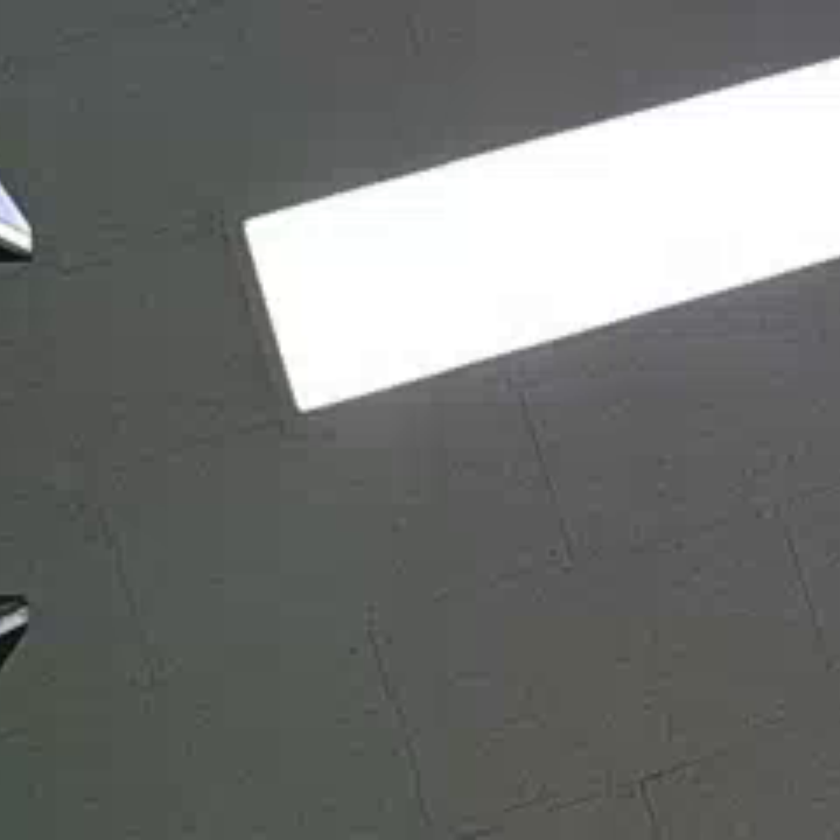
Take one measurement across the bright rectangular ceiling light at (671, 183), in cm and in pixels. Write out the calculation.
Real span ~ 28.2 cm
Opposite edges: (650, 108), (704, 297)
Apparent span = sqrt((704 - 650)**2 + (297 - 108)**2) = 197 px
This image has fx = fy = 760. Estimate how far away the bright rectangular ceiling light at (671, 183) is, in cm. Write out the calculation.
Depth = focal length * real span / apparent span = 760 * 28.2 / 197 = 108.8 cm
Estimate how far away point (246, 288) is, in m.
1.03
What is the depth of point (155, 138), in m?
1.04
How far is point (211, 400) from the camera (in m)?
1.02
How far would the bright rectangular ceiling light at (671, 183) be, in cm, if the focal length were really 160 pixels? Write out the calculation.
Depth = focal length * real span / apparent span = 160 * 28.2 / 197 = 22.9 cm
